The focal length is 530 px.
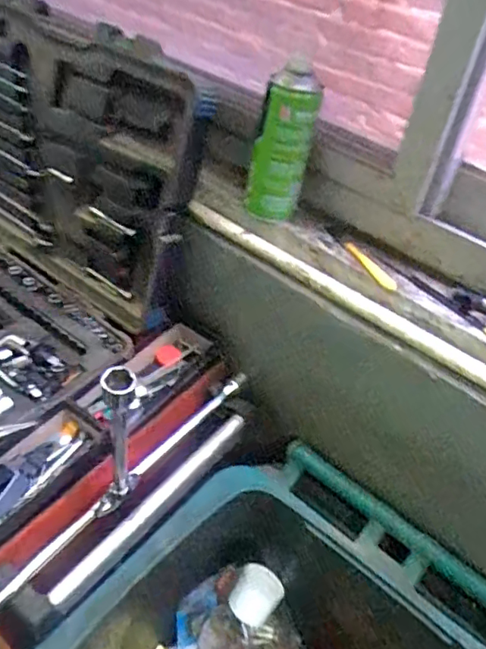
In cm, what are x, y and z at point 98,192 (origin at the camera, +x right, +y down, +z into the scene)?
(-20.4, -18.6, 75.3)

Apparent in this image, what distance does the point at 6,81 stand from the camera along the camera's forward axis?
0.79m

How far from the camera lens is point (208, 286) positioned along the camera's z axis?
2.458 feet

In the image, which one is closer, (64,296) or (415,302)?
(415,302)

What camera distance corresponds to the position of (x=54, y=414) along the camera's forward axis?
66.4cm

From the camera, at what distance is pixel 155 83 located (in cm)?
65.3

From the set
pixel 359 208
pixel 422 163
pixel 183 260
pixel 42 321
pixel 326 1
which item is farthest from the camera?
pixel 326 1

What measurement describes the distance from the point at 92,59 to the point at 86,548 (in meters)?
0.63

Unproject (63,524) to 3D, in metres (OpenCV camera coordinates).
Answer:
(-0.208, 0.232, 0.620)

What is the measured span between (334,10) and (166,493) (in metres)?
1.52

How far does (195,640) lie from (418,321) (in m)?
0.60

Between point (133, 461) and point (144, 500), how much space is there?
5.3 centimetres

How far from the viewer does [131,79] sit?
0.64 meters

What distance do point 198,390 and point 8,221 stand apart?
1.422ft

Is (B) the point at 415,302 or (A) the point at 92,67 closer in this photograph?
(B) the point at 415,302

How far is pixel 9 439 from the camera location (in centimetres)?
63.0

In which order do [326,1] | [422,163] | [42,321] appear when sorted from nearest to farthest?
[422,163], [42,321], [326,1]

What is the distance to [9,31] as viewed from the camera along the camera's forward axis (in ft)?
2.98

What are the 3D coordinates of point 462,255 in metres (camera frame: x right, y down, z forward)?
(0.249, -0.078, 0.608)

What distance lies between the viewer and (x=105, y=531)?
0.63 meters

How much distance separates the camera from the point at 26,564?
591mm

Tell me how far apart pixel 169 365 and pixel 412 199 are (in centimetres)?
39.4

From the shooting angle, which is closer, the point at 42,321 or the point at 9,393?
the point at 9,393
